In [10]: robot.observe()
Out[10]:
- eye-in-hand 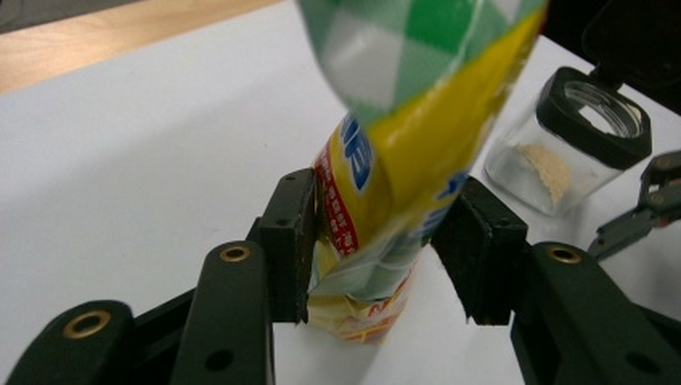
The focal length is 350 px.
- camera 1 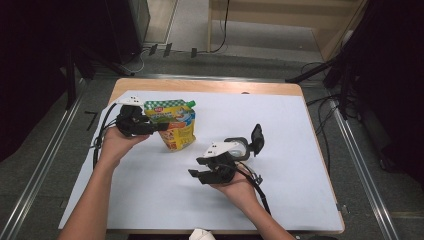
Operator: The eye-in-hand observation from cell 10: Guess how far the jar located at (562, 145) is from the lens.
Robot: 0.232m.
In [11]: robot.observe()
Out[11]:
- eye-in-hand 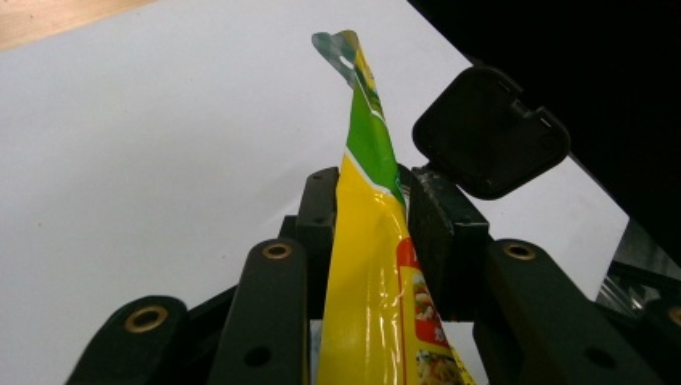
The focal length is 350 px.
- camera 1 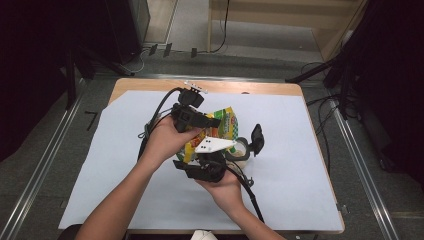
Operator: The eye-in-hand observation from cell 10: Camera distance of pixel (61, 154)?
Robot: 0.207m.
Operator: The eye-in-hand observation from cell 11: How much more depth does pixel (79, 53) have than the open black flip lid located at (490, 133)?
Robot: 0.080m.
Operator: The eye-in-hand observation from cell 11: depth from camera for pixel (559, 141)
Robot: 0.182m.
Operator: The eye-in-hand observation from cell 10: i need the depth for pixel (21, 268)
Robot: 0.168m.
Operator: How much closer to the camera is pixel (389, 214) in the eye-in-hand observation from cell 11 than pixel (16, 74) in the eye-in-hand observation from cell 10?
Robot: 0.158m.
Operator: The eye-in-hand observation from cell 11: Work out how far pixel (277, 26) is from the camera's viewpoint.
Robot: 0.358m.
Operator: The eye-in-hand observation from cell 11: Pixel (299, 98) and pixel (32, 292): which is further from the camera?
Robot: Pixel (299, 98).
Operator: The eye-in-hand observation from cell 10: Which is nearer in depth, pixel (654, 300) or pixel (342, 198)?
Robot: Pixel (342, 198).
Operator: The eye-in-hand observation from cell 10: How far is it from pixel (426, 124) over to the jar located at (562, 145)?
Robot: 0.213m.
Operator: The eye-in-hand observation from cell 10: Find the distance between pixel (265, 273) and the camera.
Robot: 0.067m.
